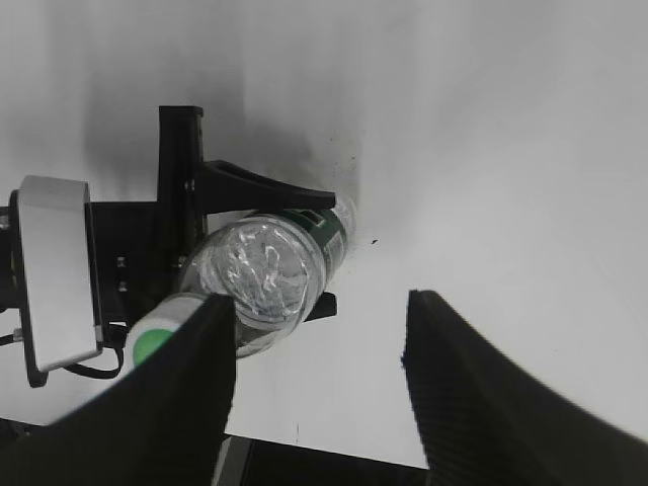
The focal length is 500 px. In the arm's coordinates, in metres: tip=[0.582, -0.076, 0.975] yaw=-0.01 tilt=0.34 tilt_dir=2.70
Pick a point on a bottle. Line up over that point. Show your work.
Bottle: pixel (273, 260)
Going straight down, the gripper lands at: (414, 181)
Error right in the picture ~ -0.051 m
Error up in the picture ~ -0.022 m
Picture right, in the arm's axes = (cos(yaw), sin(yaw)) = (cos(-0.01), sin(-0.01)) = (1.000, -0.010)
Picture up, in the arm's axes = (-sin(yaw), cos(yaw)) = (0.010, 1.000)
Move = error right * picture right + error up * picture up = -0.051 * (1.000, -0.010) + (-0.022) * (0.010, 1.000) = (-0.051, -0.021) m
Target = tip + move = (0.582, -0.076) + (-0.051, -0.021) = (0.531, -0.097) m
Length of the move = sqrt((-0.051)**2 + (-0.021)**2) = 0.055 m
Lined up before moving (within 0.02 m)? 0.055 >= 0.02, so no
